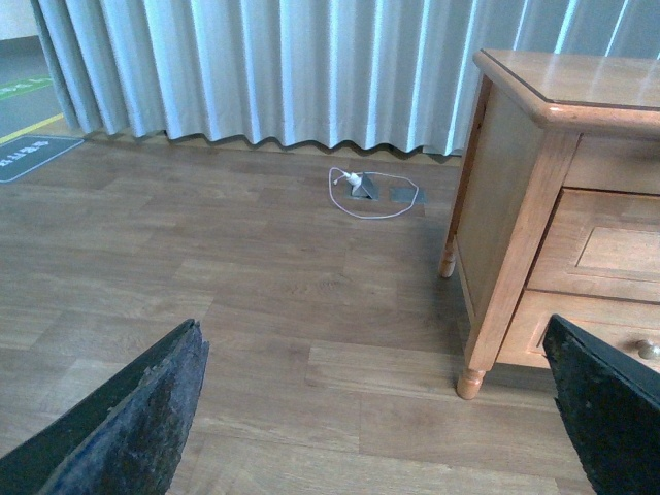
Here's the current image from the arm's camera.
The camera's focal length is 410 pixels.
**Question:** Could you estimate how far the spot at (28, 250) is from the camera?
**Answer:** 108.4 cm

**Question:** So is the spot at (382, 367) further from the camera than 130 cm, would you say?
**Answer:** Nope

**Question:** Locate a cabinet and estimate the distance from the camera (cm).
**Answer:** (516, 205), 50.8 cm

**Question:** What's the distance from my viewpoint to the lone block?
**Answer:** No lone block in view

